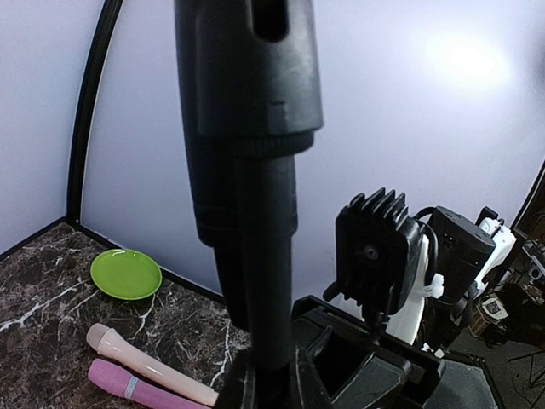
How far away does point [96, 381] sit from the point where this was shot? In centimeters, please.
31.0 centimeters
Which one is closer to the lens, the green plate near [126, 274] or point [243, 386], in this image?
point [243, 386]
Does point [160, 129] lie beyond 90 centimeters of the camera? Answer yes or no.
no
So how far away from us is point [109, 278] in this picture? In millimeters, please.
517 millimeters
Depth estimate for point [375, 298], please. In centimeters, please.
12.1 centimeters
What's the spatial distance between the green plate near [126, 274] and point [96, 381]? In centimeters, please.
26.3 centimeters
